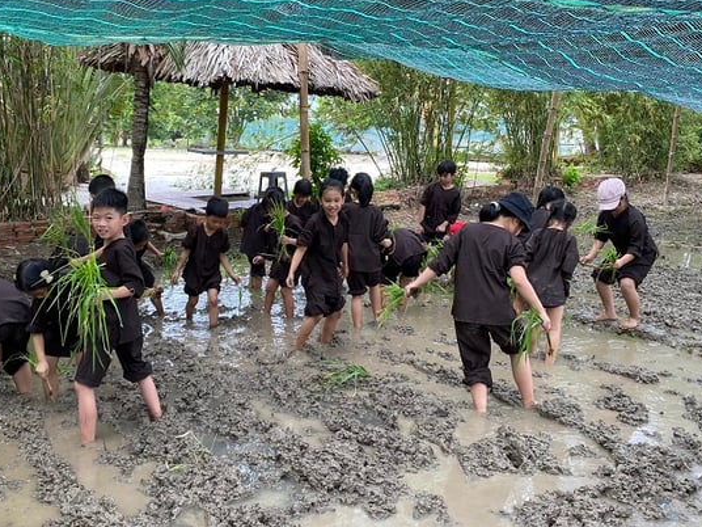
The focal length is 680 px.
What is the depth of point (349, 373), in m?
4.60
